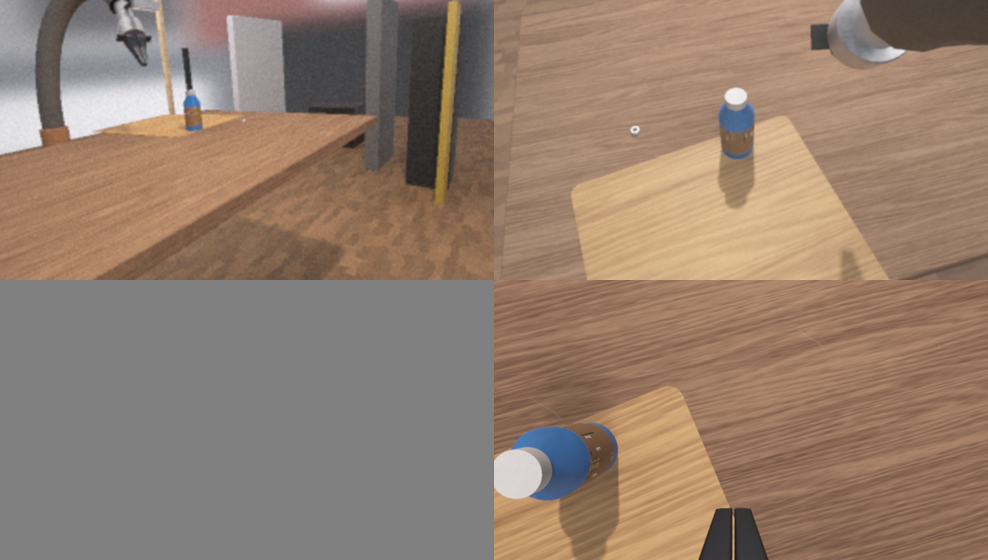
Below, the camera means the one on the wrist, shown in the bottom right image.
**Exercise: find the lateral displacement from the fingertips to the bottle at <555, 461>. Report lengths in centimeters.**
11.8 centimeters left, more or less.

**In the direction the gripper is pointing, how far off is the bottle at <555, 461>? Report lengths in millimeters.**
The bottle at <555, 461> is 77 millimeters ahead.

